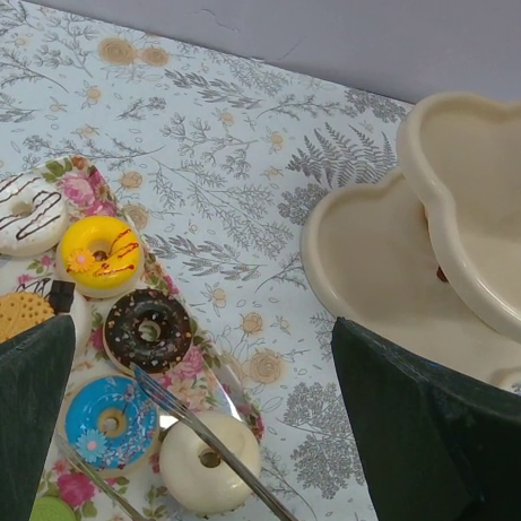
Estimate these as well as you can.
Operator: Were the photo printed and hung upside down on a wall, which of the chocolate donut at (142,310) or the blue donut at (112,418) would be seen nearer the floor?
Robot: The chocolate donut.
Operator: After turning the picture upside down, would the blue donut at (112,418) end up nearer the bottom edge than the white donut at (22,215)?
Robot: No.
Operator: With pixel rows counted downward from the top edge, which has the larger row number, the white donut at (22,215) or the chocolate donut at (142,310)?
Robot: The chocolate donut.
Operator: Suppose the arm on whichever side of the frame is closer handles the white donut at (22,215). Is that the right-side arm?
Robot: No.
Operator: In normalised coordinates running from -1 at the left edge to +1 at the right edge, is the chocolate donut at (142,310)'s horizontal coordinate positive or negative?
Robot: Negative.
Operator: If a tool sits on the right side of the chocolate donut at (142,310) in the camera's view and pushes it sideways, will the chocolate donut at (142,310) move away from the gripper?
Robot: Yes.
